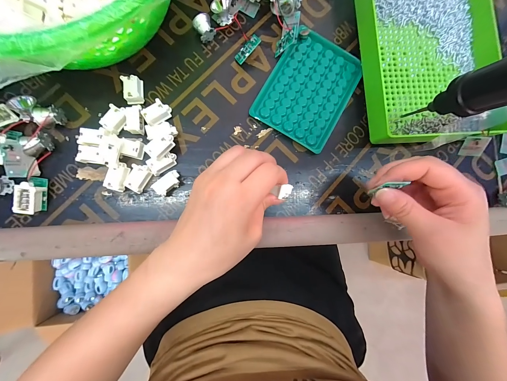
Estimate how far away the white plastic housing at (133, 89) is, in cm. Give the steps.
Endpoints: (132, 74), (132, 105)
Actual span ≈ 3.3 cm
Span in the image = 105 - 74 = 31 px
Focal length ≈ 220 px
Distance from the camera = focal length · actual span / span in the image = 220 · 3.3 / 31 = 23.4 cm
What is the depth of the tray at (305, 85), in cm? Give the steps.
Endpoints: (335, 44), (282, 133)
Actual span ≈ 12.3 cm
Span in the image = √((335 - 282)² + (133 - 44)²) = 104 px
Distance from the camera = focal length · actual span / span in the image = 220 · 12.3 / 104 = 26.0 cm
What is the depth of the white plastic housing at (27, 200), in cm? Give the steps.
Endpoints: (13, 198), (47, 198)
Actual span ≈ 3.3 cm
Span in the image = 47 - 13 = 34 px
Distance from the camera = focal length · actual span / span in the image = 220 · 3.3 / 34 = 21.4 cm
